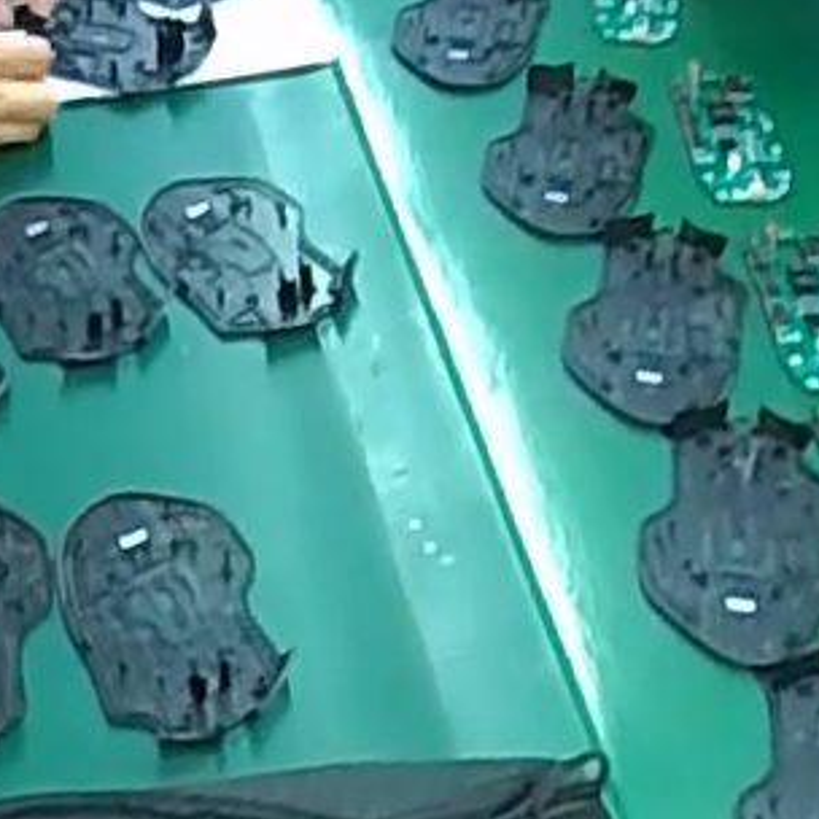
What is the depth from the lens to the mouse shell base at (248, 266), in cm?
74.6
